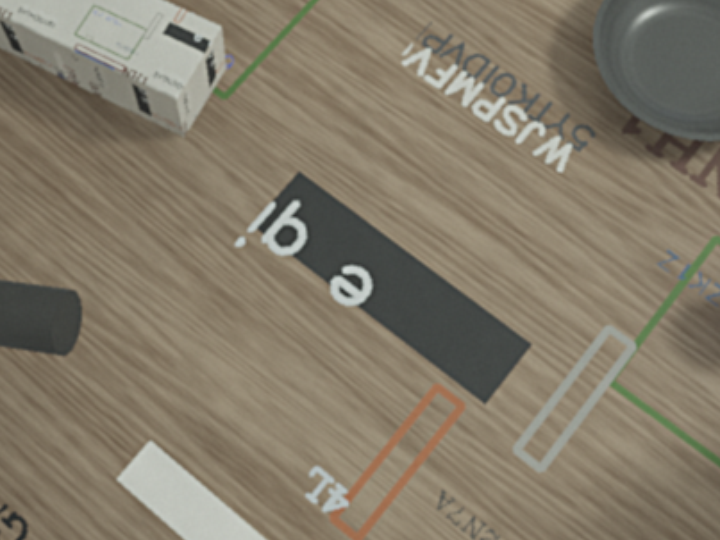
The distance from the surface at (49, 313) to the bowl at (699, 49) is 350 millimeters.
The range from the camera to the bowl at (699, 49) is 529 millimeters.
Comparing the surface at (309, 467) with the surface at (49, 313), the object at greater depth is the surface at (309, 467).
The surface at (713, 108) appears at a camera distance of 519 millimeters.
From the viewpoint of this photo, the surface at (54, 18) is 474 millimeters away.
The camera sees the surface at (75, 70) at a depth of 491 millimeters.
